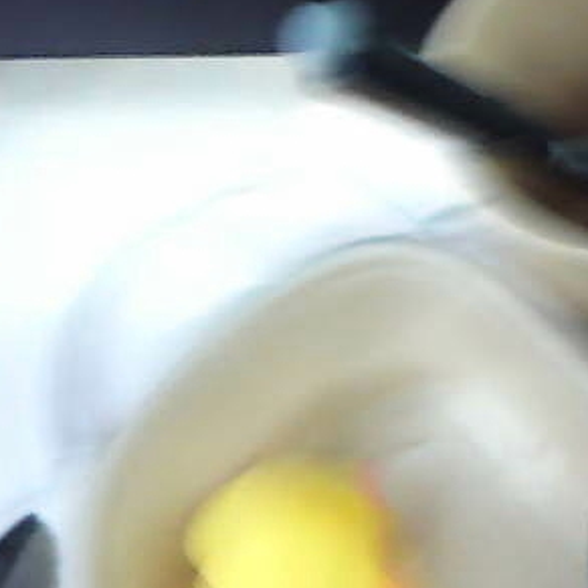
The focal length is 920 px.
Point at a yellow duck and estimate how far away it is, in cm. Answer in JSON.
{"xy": [287, 546], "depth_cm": 17.9}
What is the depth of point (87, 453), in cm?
24.7
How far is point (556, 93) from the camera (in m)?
0.187
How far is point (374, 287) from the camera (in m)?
0.202
